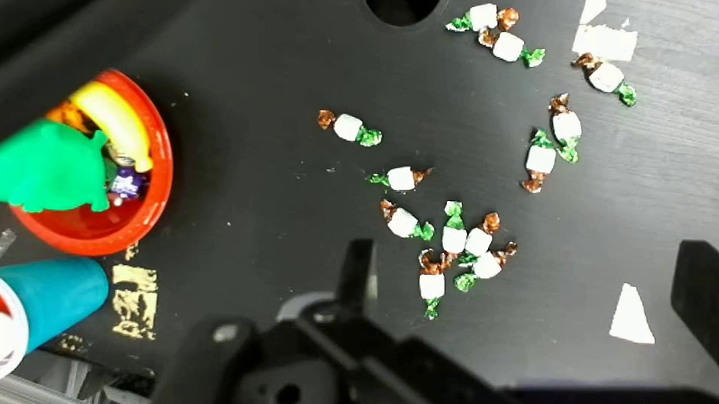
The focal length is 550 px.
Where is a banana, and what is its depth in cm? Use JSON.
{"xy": [104, 106], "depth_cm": 48.2}
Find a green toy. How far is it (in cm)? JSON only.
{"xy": [41, 171], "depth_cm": 44.8}
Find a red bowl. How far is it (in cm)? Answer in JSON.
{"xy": [84, 232], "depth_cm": 51.5}
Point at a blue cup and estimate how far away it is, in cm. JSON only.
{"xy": [61, 288], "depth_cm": 50.1}
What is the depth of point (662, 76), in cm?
46.9
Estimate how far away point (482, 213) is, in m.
0.51
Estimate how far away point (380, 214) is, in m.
0.52
